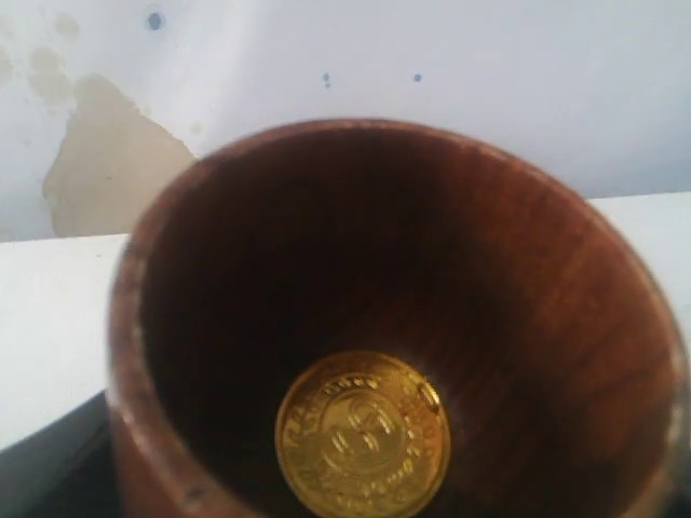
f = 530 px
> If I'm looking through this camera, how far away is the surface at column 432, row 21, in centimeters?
40.7 cm.
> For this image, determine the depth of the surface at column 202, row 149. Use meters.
0.427 m.
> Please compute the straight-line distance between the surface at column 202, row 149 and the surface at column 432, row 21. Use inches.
8.1 in.
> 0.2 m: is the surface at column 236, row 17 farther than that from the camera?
Yes.
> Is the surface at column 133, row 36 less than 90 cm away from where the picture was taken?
Yes.
